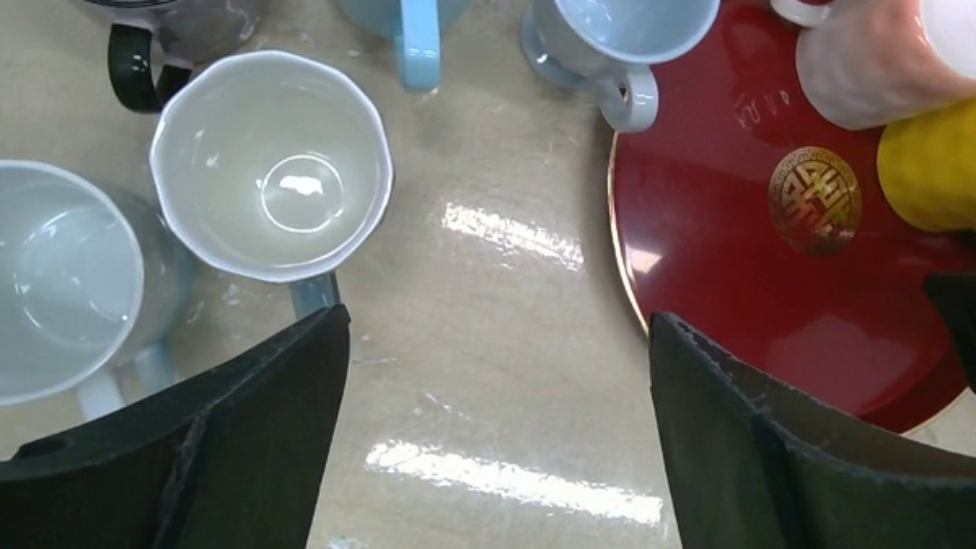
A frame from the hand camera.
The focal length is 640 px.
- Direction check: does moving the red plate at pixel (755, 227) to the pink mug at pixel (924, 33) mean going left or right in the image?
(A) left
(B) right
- (B)
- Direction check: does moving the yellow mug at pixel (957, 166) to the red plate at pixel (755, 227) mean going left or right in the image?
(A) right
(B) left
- (B)
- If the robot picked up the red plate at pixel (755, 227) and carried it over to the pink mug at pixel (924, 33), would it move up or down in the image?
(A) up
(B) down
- (A)
